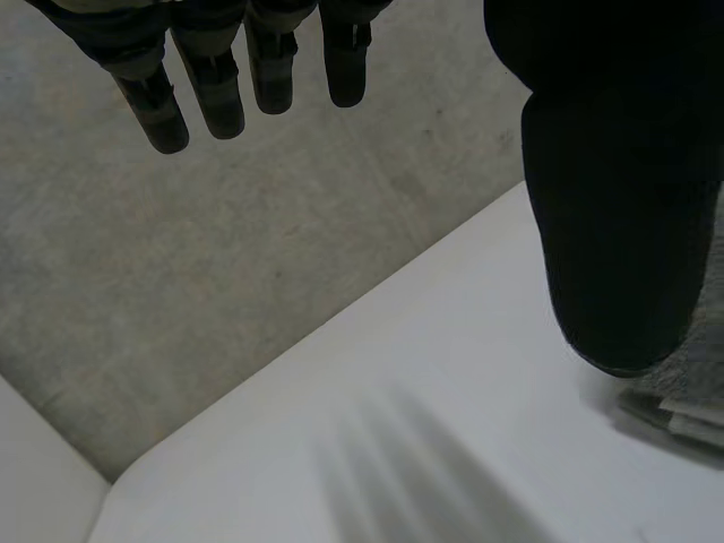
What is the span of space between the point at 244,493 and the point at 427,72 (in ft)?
1.997

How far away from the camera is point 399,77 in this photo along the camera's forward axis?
2.165 ft

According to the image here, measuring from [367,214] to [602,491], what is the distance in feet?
1.687

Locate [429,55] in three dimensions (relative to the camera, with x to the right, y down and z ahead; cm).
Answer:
(10.0, -33.2, 66.7)

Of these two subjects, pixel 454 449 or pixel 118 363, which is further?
pixel 118 363

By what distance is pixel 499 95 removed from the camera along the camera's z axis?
710 millimetres

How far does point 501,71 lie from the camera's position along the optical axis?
70.7cm

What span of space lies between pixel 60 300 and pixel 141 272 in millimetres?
107

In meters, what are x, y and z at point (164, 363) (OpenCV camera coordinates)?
(-0.282, 0.126, 0.628)

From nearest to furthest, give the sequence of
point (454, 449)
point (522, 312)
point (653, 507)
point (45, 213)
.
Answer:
point (653, 507) → point (454, 449) → point (522, 312) → point (45, 213)

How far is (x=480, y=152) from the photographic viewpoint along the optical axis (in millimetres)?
716

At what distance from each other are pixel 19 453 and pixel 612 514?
0.598 meters

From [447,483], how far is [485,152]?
572 mm

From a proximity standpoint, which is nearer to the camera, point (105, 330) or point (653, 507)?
point (653, 507)

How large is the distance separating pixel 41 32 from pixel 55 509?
56.0 centimetres

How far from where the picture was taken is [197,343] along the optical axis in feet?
2.087

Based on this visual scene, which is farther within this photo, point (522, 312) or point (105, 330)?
point (105, 330)

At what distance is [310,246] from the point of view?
2.165 ft

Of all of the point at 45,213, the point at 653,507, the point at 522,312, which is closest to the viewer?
the point at 653,507

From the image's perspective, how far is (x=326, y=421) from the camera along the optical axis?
16.80 inches

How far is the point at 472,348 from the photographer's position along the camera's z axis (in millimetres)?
392

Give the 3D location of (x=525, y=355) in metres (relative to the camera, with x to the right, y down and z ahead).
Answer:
(0.126, 0.062, 0.343)

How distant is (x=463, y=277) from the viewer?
21.09 inches
